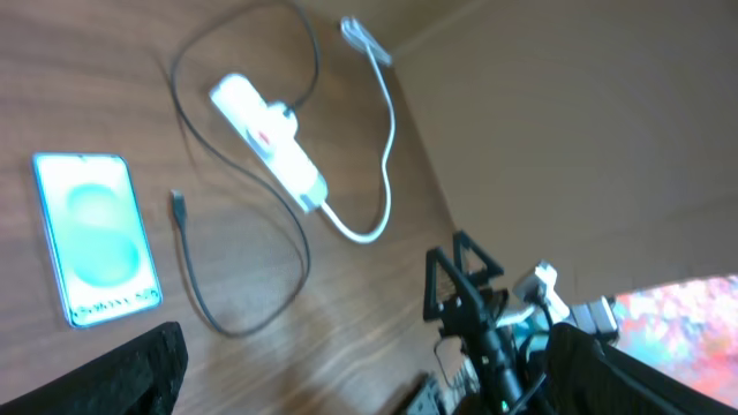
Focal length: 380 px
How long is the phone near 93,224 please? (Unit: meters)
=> Roughly 0.147 m
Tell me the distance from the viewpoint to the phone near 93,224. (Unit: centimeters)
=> Roughly 31.6 cm
